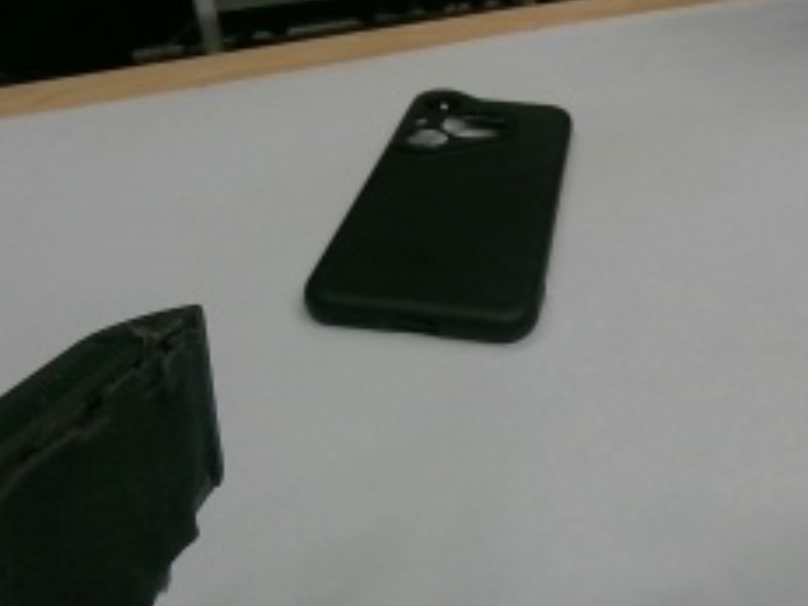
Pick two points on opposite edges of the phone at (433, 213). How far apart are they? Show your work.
Real span ~ 7.5 cm
Edges: (356, 200), (549, 233)
Apparent span = sqrt((549 - 356)**2 + (233 - 200)**2) = 196 px
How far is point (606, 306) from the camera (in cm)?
26.1
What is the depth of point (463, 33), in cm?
52.0
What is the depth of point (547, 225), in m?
0.28
